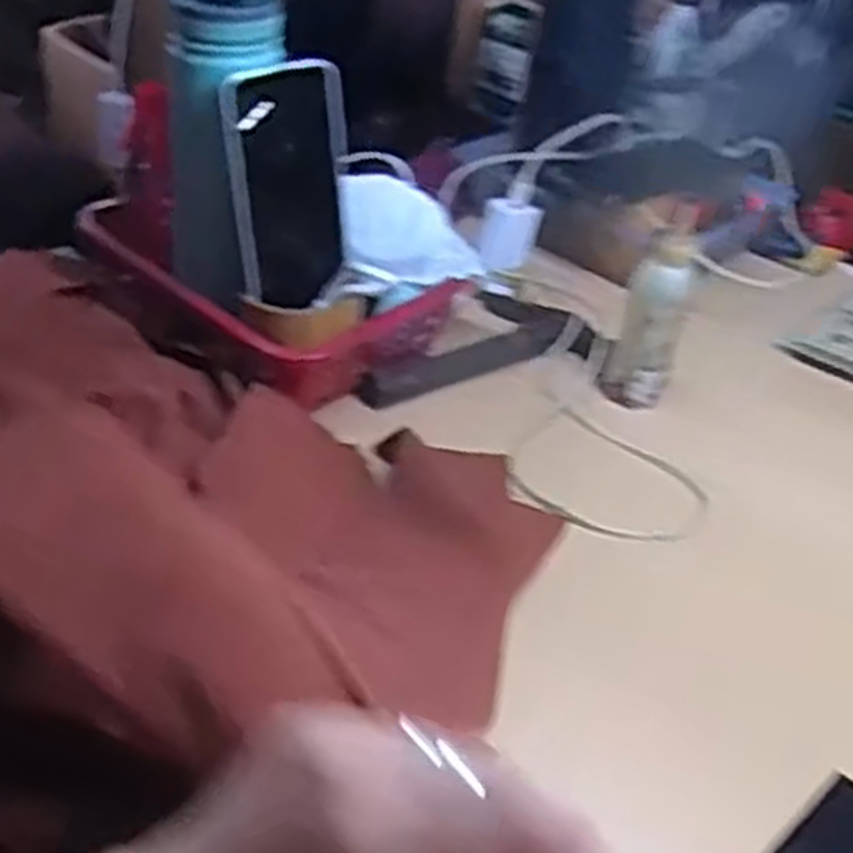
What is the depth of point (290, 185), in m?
0.720
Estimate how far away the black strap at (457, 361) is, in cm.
80.2
